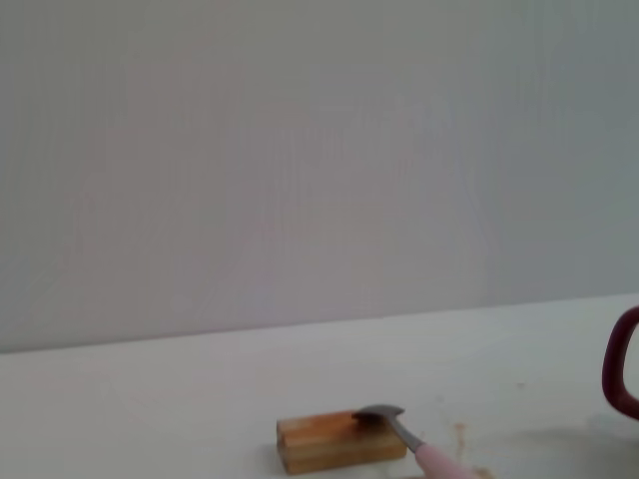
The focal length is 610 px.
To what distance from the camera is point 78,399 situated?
0.440 metres

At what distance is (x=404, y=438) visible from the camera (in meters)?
0.314

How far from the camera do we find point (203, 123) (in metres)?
0.515

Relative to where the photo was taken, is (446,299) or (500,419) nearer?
(500,419)

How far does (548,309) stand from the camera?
0.605m

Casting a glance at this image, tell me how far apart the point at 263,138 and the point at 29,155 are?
19.0cm

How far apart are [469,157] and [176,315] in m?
0.311

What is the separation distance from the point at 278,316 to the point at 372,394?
0.180 m

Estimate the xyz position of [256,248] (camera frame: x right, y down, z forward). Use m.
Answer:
(-0.052, 0.006, 0.556)

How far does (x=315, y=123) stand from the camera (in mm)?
533

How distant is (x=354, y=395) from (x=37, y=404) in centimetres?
22.4

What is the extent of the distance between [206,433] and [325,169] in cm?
26.3

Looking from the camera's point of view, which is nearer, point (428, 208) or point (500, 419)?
point (500, 419)

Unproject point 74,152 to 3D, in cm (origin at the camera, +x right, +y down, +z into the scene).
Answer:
(-19.6, -7.4, 50.4)

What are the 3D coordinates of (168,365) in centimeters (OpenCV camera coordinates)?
(-11.8, 10.1, 49.7)

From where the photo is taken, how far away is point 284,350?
1.704 ft

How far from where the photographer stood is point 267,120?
0.524 m

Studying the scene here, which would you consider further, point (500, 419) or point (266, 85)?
point (266, 85)

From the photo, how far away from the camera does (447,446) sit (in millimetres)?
345

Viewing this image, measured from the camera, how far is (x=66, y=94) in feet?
1.610

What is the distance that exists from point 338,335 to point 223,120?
217 mm
